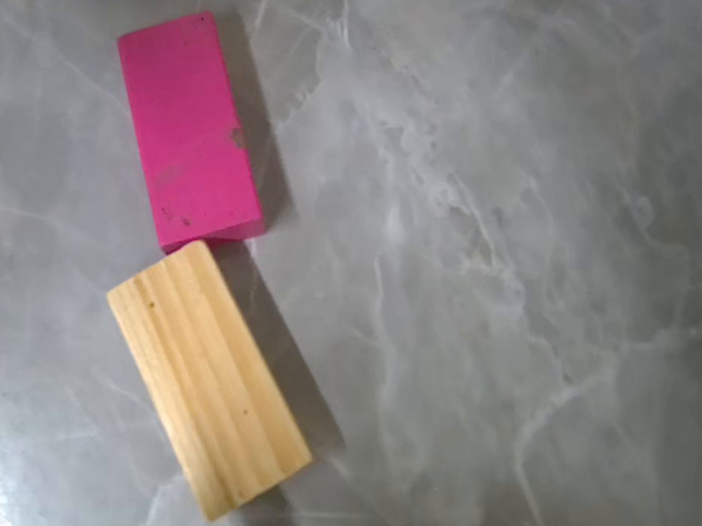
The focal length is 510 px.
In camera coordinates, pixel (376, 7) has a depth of 16.5 cm.
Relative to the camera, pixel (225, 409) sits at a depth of 11.9 cm.
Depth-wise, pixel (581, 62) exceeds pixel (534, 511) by 2.9 cm.
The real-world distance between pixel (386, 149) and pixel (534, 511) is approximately 9.8 cm.
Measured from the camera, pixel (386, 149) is 15.5 cm away.
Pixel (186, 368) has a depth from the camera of 12.0 cm.
